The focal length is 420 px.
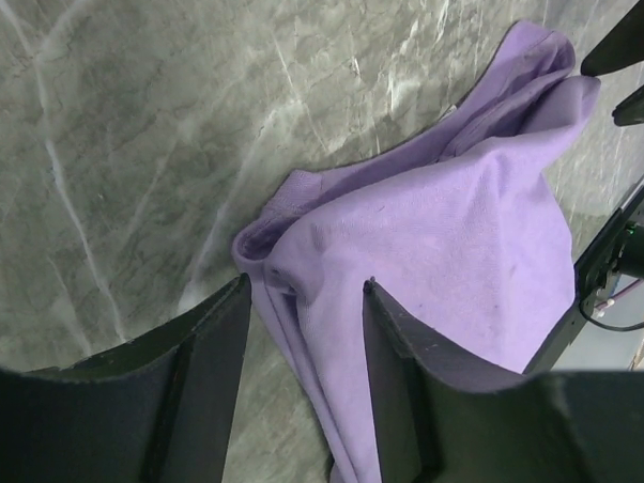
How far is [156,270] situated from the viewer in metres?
0.151

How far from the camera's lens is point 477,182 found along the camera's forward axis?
0.189 m

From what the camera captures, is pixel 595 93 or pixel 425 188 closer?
pixel 425 188

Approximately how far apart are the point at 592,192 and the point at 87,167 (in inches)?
18.21

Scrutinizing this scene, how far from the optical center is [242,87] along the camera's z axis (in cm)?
15.2

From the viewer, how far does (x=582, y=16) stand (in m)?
0.303

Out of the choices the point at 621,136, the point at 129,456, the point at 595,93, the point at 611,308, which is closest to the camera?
the point at 129,456

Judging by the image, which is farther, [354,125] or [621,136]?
[621,136]

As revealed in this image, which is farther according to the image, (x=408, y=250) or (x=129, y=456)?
(x=408, y=250)

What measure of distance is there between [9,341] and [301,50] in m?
0.142

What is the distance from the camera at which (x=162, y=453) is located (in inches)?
2.81

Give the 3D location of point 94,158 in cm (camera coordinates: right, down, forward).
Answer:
(-7.0, -2.6, 12.8)

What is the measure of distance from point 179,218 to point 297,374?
0.101 m

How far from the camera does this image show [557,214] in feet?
0.950

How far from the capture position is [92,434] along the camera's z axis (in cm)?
5.5

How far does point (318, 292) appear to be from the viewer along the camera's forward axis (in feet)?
0.549

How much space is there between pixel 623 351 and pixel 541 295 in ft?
2.213

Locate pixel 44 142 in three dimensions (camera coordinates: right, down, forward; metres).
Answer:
(-0.079, -0.028, 0.118)

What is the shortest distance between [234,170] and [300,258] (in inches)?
1.64

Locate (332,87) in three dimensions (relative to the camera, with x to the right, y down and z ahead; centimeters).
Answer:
(0.4, -6.6, 17.7)

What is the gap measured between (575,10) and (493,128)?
0.140 meters

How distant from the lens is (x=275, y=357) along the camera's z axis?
7.99 inches

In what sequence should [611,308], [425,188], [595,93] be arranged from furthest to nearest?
[611,308]
[595,93]
[425,188]
